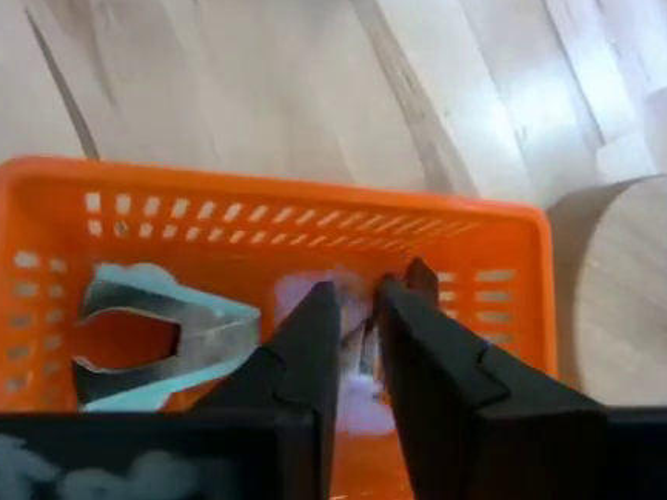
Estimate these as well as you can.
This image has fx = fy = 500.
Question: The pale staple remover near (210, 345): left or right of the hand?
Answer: Left!

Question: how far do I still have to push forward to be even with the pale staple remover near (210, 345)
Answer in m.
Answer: About 0.035 meters, forward only.

